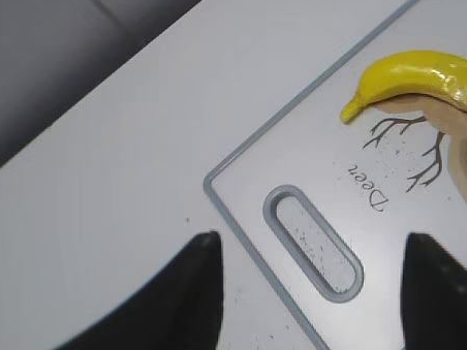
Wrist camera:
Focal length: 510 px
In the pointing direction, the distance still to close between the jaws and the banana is 0.290 m.
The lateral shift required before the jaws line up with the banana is 0.112 m to the right.
